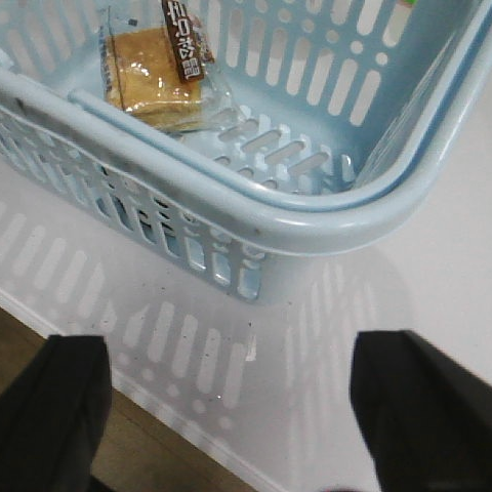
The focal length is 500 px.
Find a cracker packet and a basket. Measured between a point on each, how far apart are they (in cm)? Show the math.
Cracker packet: pixel (163, 77), depth ≈ 38.8 cm
Basket: pixel (354, 91), depth ≈ 37.6 cm
Difference across the image ≈ 14.4 cm
Depth difference = 38.8 - 37.6 = 1.2 cm
Total distance = sqrt(difference across the image^2 + depth difference^2) = sqrt(14.4^2 + 1.2^2) = 14.4 cm
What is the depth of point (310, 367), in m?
0.342
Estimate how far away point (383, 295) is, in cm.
36.8
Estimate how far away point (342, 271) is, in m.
0.376
